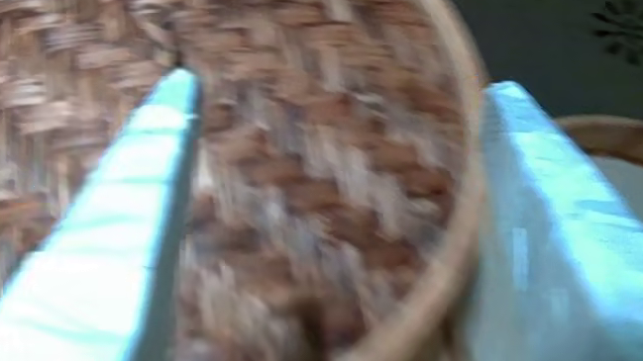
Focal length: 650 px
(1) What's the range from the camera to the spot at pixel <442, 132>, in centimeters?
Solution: 27.1 centimeters
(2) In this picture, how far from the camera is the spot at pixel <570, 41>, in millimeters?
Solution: 632 millimeters
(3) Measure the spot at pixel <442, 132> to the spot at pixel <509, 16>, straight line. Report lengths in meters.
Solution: 0.416 meters
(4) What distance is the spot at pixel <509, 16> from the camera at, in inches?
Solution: 25.1 inches
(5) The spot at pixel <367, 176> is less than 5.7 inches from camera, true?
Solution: no
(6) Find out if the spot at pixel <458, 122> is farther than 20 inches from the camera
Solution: no
